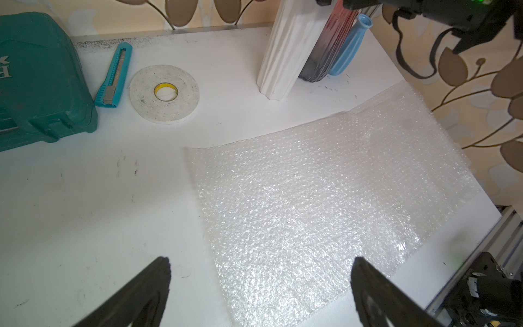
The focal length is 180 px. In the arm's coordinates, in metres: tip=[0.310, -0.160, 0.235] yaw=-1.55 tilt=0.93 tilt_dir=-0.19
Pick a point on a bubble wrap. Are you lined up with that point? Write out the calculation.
Bubble wrap: pixel (325, 198)
Where the gripper would land, going straight down: (222, 255)
Gap right in the picture ≈ 0.194 m
Gap up in the picture ≈ 0.097 m
Picture right, in the arm's axes = (cos(yaw), sin(yaw)) = (cos(-1.55), sin(-1.55)) = (0.021, -1.000)
Picture up, in the arm's axes = (-sin(yaw), cos(yaw)) = (1.000, 0.021)
Move = gap right × picture right + gap up × picture up = 0.194 × (0.021, -1.000) + 0.097 × (1.000, 0.021) = (0.101, -0.192) m
New position = tip + move = (0.310, -0.160) + (0.101, -0.192) = (0.411, -0.352) m
Length of the move = √(0.101² + (-0.192)²) = 0.217 m
Lined up (within 0.02 m)? 0.217 ≥ 0.02, so no
